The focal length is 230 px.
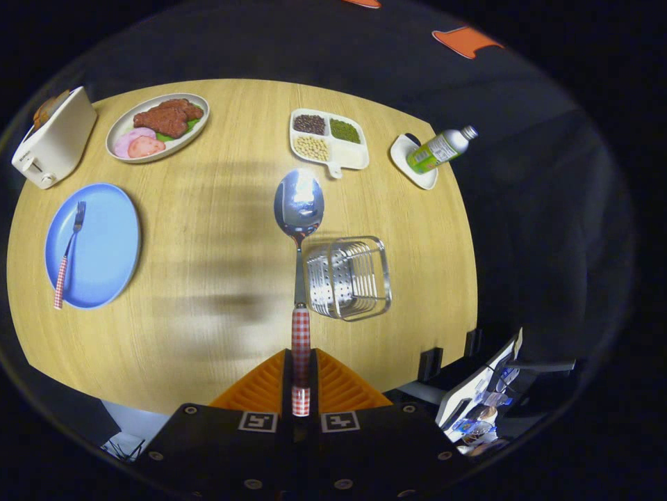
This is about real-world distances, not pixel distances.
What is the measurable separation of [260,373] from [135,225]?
265 millimetres

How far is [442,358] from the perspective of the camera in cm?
40.9

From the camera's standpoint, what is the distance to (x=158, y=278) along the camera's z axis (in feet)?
0.762

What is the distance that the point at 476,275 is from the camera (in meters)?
0.506

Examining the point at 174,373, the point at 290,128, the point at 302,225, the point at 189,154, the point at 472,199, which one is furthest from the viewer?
the point at 472,199

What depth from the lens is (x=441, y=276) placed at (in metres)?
0.440

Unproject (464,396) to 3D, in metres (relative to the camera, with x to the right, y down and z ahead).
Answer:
(0.381, 0.441, 0.411)

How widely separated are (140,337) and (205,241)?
0.609ft

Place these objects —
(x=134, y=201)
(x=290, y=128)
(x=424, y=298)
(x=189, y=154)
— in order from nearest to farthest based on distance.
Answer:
(x=134, y=201) < (x=189, y=154) < (x=290, y=128) < (x=424, y=298)

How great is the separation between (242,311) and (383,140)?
484 millimetres

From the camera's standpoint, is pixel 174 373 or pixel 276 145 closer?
pixel 174 373

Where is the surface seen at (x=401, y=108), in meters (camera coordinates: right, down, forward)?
(0.243, -0.527, 0.581)

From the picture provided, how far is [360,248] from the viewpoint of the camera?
13.84 inches

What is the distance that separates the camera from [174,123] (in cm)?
25.7

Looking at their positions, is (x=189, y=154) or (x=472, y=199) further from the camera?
(x=472, y=199)

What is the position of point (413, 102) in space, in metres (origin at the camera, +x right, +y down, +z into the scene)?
(0.277, -0.538, 0.543)

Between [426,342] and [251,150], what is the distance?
20.21 inches

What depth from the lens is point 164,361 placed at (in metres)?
0.207

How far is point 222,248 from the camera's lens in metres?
0.279

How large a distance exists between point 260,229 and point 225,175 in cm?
11.5

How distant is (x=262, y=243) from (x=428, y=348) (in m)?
0.390

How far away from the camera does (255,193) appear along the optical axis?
1.027 feet

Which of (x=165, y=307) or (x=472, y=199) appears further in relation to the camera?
(x=472, y=199)
